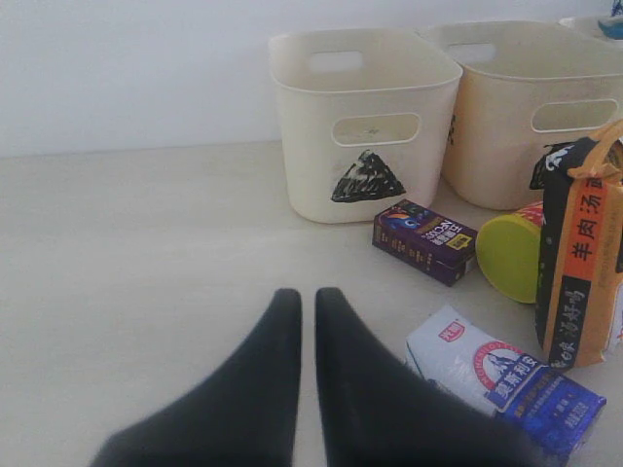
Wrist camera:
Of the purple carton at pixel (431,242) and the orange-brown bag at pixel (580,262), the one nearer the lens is the orange-brown bag.
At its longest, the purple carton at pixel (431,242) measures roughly 3.7 inches.
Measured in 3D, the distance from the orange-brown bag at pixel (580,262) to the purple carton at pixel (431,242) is 5.4 inches.
